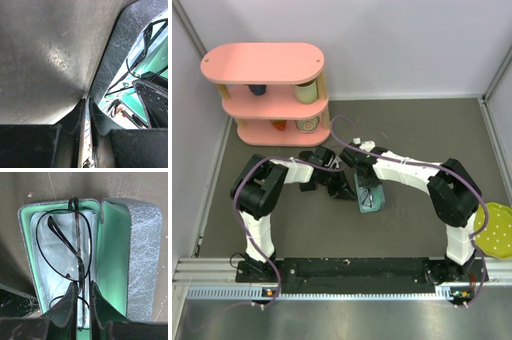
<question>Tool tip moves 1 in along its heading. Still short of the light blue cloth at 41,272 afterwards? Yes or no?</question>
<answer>No.</answer>
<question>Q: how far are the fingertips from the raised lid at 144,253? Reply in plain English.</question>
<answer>From the end effector fingertips to the raised lid at 144,253 it is 2.8 in.</answer>
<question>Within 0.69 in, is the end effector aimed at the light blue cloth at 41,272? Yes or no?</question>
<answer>No.</answer>
